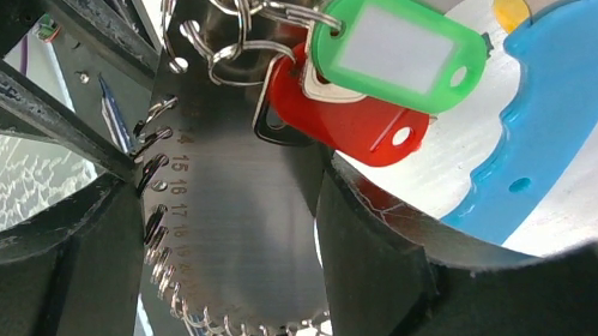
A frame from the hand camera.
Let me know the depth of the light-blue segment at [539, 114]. 119mm
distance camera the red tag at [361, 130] 114mm
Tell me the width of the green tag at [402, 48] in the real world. 23mm
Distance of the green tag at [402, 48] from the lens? 103mm
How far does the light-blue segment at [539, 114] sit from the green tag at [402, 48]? 47mm
